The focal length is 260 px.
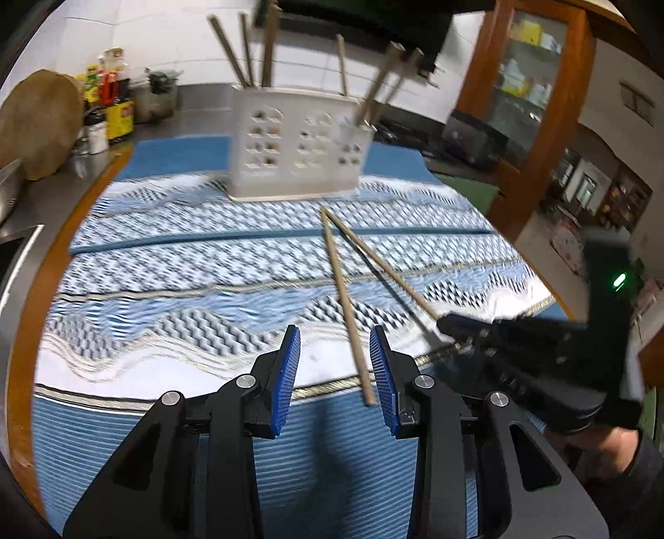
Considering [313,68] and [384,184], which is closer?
[384,184]

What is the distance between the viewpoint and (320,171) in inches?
12.73

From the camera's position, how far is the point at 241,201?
0.30 metres

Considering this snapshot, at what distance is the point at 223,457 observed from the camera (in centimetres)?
4.6

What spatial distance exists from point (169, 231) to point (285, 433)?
0.23 m

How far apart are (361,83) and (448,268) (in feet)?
3.67

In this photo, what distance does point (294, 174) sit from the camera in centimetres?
30.7

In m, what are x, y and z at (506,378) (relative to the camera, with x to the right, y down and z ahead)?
(0.094, 0.061, 0.108)

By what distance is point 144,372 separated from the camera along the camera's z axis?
0.13 metres

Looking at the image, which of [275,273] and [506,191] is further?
[506,191]

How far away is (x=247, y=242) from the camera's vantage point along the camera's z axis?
25.3 centimetres

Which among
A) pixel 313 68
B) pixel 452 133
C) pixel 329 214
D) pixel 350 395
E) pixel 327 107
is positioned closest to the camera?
pixel 350 395

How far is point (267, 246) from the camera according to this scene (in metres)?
0.26

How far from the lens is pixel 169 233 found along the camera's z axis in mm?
230

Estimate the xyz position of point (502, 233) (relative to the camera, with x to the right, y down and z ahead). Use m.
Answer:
(0.906, -0.189, 1.164)

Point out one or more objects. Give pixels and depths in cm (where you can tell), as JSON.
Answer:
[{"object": "wooden glass-door cabinet", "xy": [535, 103]}, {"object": "round wooden chopping block", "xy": [37, 124]}, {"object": "white perforated holder", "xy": [296, 141], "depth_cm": 27.6}]

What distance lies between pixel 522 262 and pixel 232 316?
1.528ft

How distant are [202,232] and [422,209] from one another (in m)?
0.33
